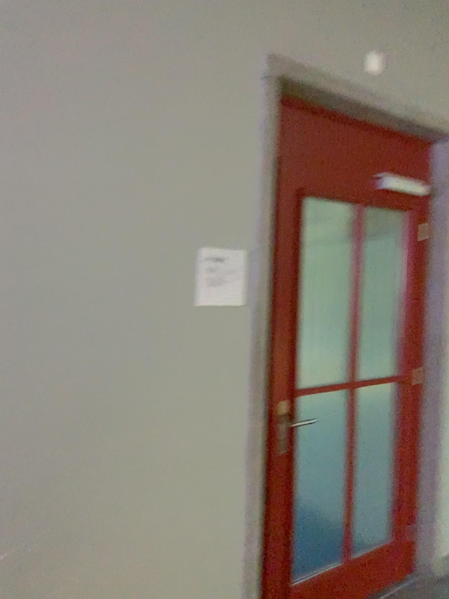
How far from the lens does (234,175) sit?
1853mm

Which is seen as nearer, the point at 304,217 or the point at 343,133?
the point at 343,133

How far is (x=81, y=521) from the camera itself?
1.56 metres

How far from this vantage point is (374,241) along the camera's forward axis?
9.75 ft

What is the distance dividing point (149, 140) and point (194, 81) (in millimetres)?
286

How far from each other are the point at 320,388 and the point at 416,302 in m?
0.95

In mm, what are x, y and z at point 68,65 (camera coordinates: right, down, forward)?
(-463, -675, 1475)

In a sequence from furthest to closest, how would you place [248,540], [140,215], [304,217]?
[304,217] → [248,540] → [140,215]

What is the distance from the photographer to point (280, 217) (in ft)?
6.77

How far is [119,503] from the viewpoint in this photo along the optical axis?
5.34 ft

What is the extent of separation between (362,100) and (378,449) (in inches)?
75.0

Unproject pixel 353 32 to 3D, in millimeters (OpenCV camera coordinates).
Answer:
(579, -1162, 2219)

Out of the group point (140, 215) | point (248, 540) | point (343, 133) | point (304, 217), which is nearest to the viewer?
point (140, 215)

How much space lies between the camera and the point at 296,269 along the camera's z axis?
2133 mm

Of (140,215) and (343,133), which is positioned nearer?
(140,215)

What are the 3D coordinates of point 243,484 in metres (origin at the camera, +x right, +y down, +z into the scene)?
(0.08, 0.74, 1.93)

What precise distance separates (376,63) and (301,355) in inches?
54.9

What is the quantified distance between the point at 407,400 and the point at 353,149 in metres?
1.41

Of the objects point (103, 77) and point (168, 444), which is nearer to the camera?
point (103, 77)

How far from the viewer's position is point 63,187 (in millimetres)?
1483

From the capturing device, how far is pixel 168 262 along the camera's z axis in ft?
5.61

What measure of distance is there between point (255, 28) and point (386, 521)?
257 centimetres

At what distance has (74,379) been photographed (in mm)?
1528
